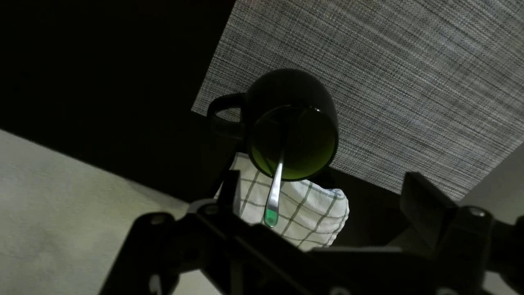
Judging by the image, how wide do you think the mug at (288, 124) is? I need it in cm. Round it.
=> 10 cm
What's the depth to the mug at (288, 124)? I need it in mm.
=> 284 mm
